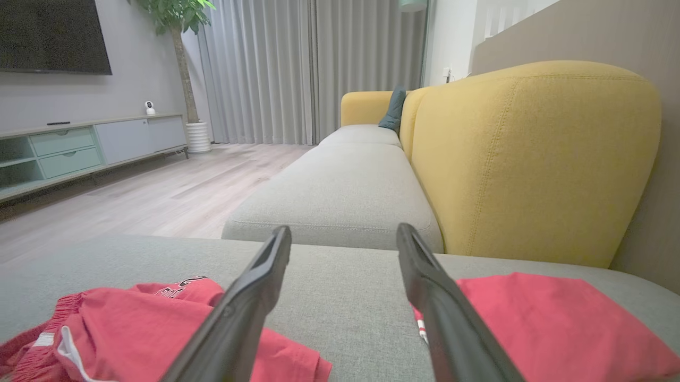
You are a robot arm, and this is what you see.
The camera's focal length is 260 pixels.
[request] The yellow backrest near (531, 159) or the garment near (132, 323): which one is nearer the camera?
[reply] The garment
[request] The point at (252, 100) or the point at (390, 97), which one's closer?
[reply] The point at (390, 97)
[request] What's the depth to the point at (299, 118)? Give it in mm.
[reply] ~3719 millimetres
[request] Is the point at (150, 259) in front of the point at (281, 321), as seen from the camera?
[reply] No
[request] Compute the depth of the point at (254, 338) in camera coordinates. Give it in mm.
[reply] ~74 millimetres
